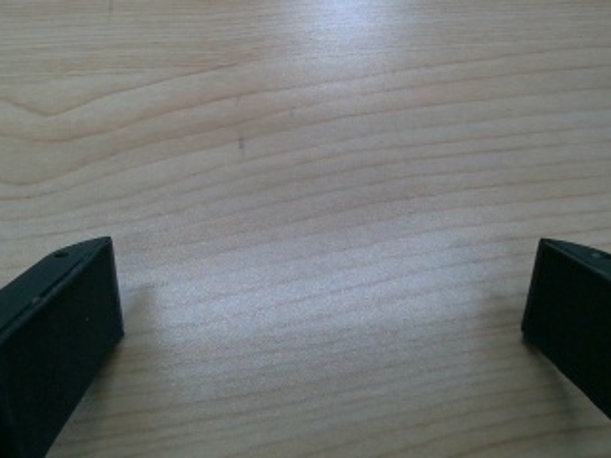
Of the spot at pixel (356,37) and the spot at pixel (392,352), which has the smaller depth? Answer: spot at pixel (392,352)
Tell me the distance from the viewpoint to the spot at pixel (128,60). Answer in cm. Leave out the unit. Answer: 13.3
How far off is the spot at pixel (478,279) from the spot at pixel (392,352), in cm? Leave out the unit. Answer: 2.9
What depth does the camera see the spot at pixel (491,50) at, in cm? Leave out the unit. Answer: 14.1
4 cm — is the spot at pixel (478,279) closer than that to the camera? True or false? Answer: False
